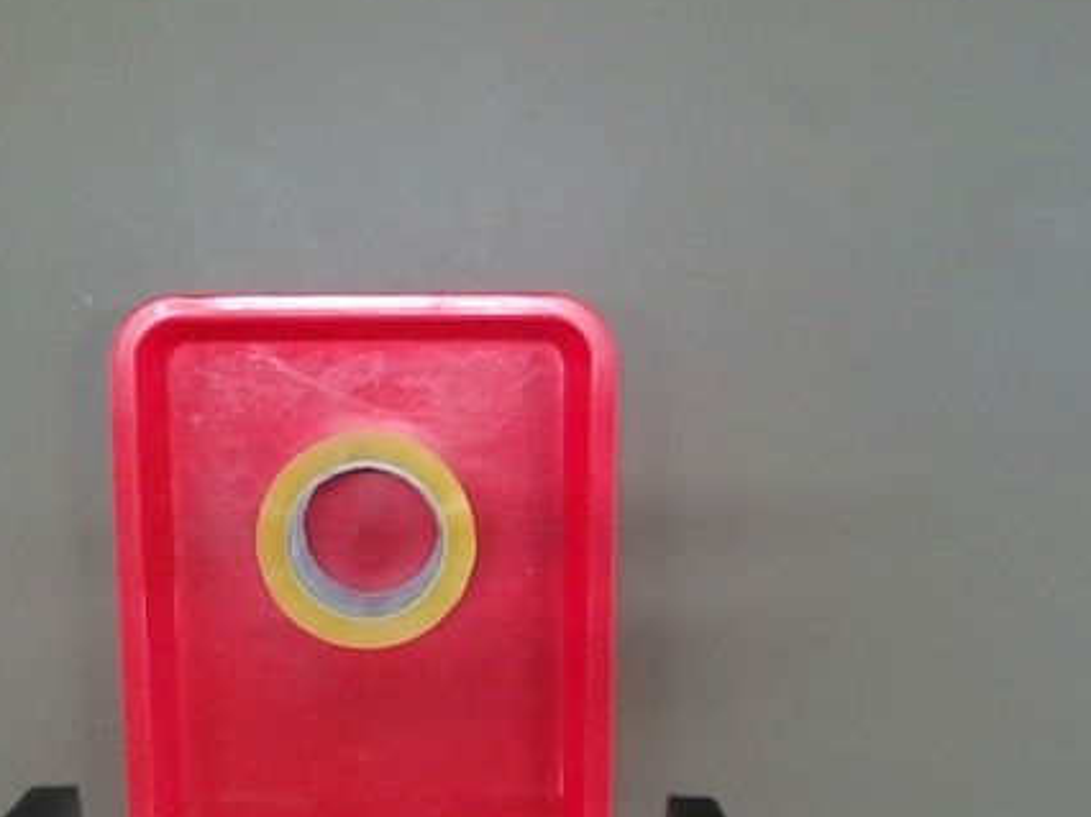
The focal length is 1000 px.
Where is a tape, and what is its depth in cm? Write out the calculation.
Position in the image: (334, 613)
Opposite edges: (289, 463), (441, 615)
Size in pixels = √((441 − 289)² + (615 − 463)²) = 215 px
Real size ≈ 11.1 cm
Distance = focal length × real size / size in pixels = 1000 × 11.1 / 215 = 51.6 cm
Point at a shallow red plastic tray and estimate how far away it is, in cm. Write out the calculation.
Position in the image: (306, 767)
Opposite edges: (120, 600), (612, 595)
Size in pixels = √((612 − 120)² + (600 − 595)²) = 492 px
Real size ≈ 26.6 cm
Distance = focal length × real size / size in pixels = 1000 × 26.6 / 492 = 54.1 cm
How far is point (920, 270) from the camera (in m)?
0.55
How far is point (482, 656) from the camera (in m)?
0.57
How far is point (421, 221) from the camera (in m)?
0.54
